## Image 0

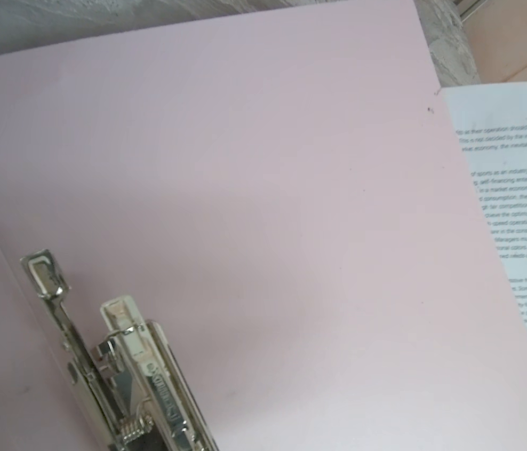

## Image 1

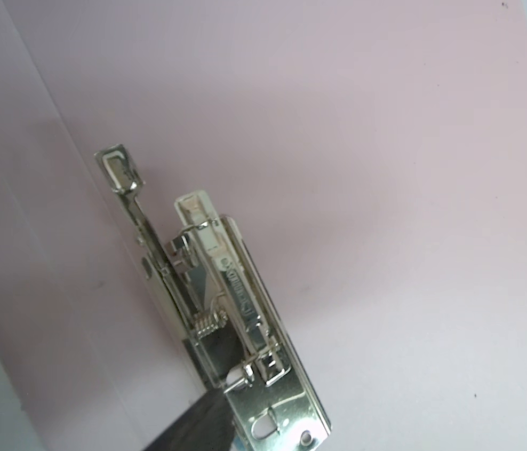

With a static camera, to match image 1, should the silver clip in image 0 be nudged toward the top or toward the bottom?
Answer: Toward the top
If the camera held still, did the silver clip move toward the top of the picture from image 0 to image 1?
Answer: Yes
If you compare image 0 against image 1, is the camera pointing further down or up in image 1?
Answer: Down
